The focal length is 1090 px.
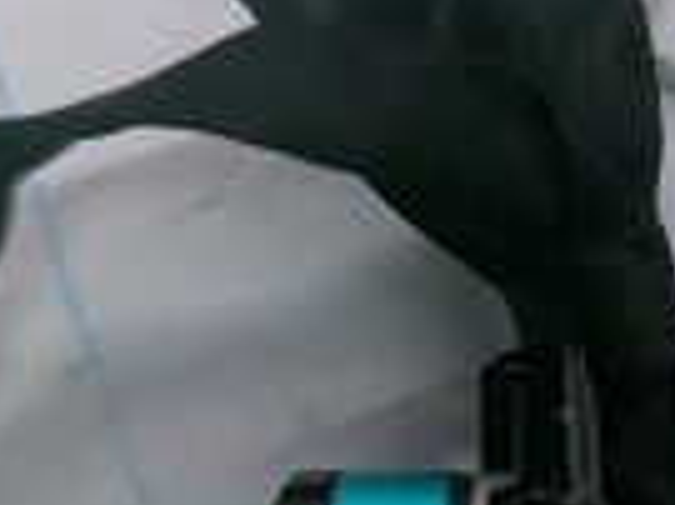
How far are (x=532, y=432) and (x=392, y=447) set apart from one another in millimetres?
40

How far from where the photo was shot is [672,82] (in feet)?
0.442

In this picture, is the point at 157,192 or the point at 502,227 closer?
the point at 502,227

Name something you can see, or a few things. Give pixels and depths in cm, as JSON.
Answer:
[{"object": "black fabric strap", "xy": [467, 62], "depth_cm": 9.0}]

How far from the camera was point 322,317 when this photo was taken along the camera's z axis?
12.8 centimetres

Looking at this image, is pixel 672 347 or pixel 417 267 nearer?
pixel 672 347

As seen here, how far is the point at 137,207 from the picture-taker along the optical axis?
137 millimetres

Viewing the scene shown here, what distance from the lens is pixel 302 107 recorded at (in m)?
0.088

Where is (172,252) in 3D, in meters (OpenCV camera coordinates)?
(-0.019, 0.000, 0.133)

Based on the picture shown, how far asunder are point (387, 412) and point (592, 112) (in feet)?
0.143

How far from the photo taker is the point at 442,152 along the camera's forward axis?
0.285ft

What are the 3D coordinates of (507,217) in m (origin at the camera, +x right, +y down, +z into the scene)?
(0.014, -0.003, 0.087)

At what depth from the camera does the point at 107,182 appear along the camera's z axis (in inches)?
5.46

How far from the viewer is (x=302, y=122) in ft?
0.289

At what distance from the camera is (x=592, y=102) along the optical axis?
95 mm

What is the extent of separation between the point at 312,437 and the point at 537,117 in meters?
0.049

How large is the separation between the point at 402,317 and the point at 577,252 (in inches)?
1.60
